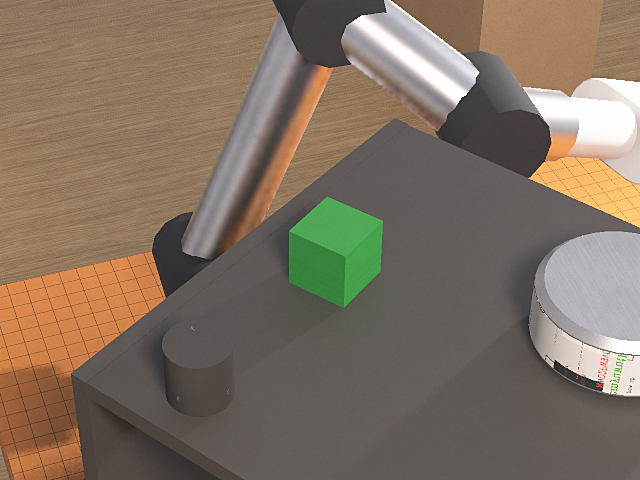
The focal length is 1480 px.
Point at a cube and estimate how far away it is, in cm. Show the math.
Position in the image: (335, 251)
Edges: (315, 294), (353, 208)
Apparent span = √((353 − 315)² + (294 − 208)²) = 94 px
True span ≈ 4.7 cm
Depth = focal length × true span ÷ apparent span = 1480 × 4.7 ÷ 94 = 74.0 cm
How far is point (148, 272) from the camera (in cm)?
134.8
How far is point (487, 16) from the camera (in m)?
2.66
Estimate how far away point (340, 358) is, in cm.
69.7
